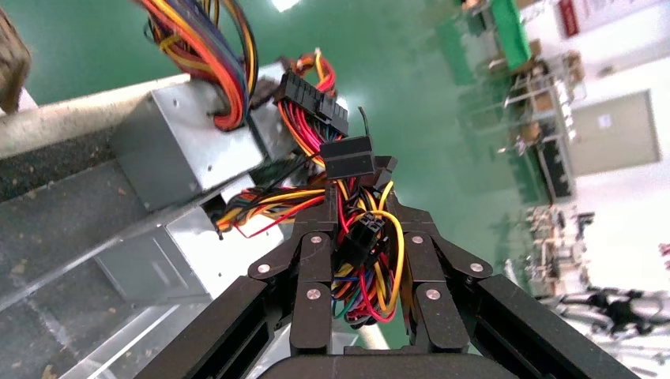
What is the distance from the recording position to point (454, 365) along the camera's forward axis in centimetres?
6.5

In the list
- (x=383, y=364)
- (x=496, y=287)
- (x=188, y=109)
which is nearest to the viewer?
(x=383, y=364)

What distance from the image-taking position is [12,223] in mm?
284

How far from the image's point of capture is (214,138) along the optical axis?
0.851 ft

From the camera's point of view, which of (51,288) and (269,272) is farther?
(51,288)

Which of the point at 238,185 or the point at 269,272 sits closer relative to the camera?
the point at 269,272

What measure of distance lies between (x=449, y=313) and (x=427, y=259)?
0.024m

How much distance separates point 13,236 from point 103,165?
0.092 m

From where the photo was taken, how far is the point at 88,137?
0.286 meters

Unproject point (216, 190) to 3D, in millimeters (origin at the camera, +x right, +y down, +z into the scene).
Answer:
(-99, -2, 280)

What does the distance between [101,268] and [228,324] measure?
0.317 meters

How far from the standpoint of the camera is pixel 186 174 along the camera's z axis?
0.263 meters

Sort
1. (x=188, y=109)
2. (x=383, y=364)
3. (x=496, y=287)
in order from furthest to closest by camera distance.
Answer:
(x=188, y=109) > (x=496, y=287) > (x=383, y=364)

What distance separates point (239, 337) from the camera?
87 mm

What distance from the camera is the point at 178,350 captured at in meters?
0.074

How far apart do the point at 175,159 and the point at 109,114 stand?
0.081m

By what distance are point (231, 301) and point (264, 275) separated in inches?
0.53

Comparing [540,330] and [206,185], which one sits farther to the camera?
[206,185]

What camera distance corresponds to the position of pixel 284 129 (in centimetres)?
28.2

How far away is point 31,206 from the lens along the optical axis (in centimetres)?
29.4

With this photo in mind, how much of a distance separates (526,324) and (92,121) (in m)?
0.324

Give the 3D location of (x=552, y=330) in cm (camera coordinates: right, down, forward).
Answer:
(5.1, 3.2, 8.0)

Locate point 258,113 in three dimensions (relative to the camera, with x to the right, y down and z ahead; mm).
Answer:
(-61, -62, 267)
